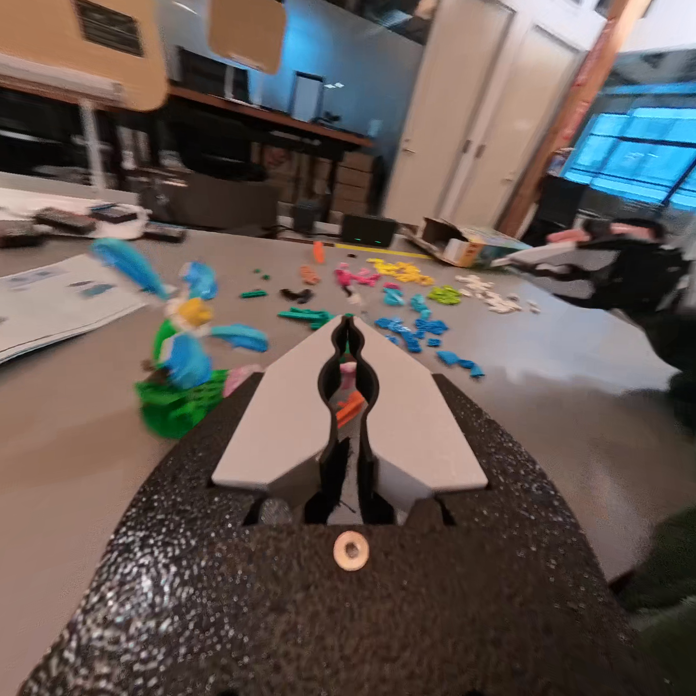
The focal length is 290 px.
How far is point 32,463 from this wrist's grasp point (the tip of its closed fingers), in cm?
19.5

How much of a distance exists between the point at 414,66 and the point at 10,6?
430.0 centimetres

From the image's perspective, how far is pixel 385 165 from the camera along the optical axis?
3.89 m

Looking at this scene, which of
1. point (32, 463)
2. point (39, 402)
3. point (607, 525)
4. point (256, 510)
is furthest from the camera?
point (607, 525)

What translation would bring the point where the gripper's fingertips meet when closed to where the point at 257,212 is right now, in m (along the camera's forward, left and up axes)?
(0.459, 0.189, 0.268)

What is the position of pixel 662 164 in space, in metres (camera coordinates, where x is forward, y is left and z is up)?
(4.221, -4.545, 2.659)

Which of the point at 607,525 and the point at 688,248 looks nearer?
the point at 607,525

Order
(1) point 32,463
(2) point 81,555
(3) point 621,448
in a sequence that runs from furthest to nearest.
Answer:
(3) point 621,448, (1) point 32,463, (2) point 81,555

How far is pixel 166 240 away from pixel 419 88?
13.945 ft

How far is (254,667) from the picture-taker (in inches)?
1.51

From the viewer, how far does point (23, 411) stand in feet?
0.61

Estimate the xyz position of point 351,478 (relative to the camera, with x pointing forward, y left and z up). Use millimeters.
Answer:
(200, -2, -89)

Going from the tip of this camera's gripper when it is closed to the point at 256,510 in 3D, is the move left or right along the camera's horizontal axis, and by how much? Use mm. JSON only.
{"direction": "left", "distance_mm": 19}

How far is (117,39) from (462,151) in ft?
15.49

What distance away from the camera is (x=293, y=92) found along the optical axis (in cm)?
211.5

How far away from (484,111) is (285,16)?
362.8cm

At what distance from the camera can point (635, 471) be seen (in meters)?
0.27

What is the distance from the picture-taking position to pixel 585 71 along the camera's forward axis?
8.796 feet

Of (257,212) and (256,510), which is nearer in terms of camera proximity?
(256,510)

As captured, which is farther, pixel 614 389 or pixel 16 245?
pixel 614 389

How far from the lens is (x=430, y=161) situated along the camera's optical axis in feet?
13.17

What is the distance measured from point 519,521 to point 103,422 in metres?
0.24

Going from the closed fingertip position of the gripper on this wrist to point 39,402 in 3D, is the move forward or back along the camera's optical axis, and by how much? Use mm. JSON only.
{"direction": "forward", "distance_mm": 40}

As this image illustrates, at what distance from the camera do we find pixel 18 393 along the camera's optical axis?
0.636ft

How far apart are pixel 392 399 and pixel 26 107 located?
2.02 metres

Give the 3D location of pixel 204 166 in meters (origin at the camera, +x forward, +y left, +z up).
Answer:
(1.983, 0.971, 1.230)

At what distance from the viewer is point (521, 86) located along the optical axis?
12.434 feet
